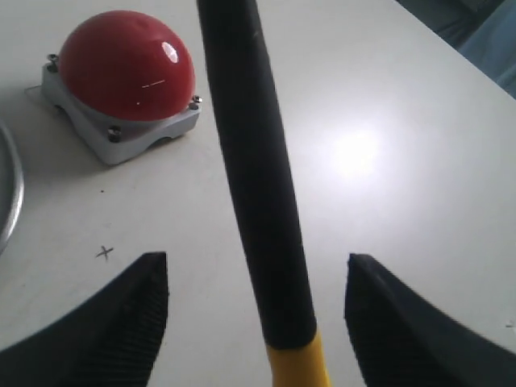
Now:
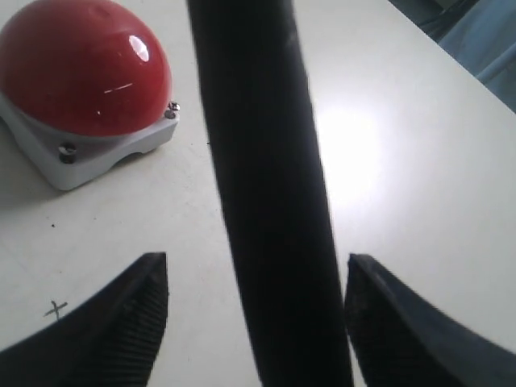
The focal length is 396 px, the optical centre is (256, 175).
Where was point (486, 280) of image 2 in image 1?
[479, 259]
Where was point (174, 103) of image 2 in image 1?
[197, 97]
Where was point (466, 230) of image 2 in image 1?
[463, 216]
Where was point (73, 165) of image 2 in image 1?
[118, 144]
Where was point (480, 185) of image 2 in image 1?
[482, 177]
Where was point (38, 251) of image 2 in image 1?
[91, 209]
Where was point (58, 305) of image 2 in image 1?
[106, 250]
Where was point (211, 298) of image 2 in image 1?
[226, 255]
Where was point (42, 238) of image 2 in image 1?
[94, 200]
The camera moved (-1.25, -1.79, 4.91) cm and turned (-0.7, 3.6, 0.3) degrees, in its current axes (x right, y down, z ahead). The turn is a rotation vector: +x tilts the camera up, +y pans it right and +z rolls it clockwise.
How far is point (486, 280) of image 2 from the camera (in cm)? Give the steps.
Match in image 1: (479, 259)
Lens distortion: small
With the camera's turn undone = (479, 259) rotated by (0.7, -3.6, -0.3) degrees = (447, 250)
Disparity in x = 447 - 486 = -39 px
Pixels from centre = 447 - 256 = 191 px
Depth = (focal length * move right - pixels from centre * move ahead) / disparity = (396 * (-1.25) - 191 * 4.91) / (-39) = (-495 - 937.81) / (-39) = -1432.81 / (-39) = 36.7 cm
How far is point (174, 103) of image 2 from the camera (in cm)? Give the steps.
Match in image 1: (197, 97)
Lens distortion: small
With the camera's turn undone = (197, 97) rotated by (0.7, -3.6, -0.3) degrees = (171, 91)
Disparity in y = 91 - 103 = -12 px
Pixels from centre = 91 - 175 = -84 px
Depth = (focal length * move down - pixels from centre * move ahead) / disparity = (396 * (-1.79) - (-84) * 4.91) / (-12) = (-708.84 - (-412.44)) / (-12) = -296.4 / (-12) = 24.7 cm
